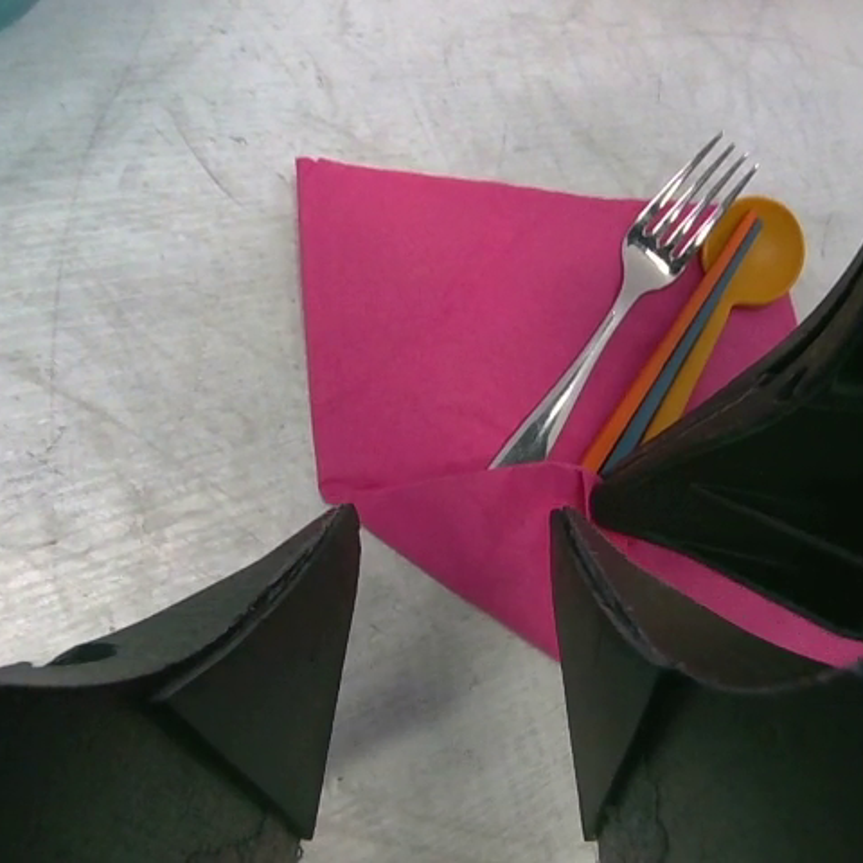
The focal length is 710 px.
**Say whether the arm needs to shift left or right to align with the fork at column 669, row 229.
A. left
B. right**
B. right

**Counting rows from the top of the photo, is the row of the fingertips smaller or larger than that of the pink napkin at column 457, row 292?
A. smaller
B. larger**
B. larger

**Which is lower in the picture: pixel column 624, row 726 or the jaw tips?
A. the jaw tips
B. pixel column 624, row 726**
B. pixel column 624, row 726

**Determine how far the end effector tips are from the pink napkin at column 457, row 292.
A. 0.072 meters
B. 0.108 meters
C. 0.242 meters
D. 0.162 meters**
B. 0.108 meters

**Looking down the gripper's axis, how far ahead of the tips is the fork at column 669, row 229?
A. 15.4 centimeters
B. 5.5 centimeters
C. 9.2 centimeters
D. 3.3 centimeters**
A. 15.4 centimeters

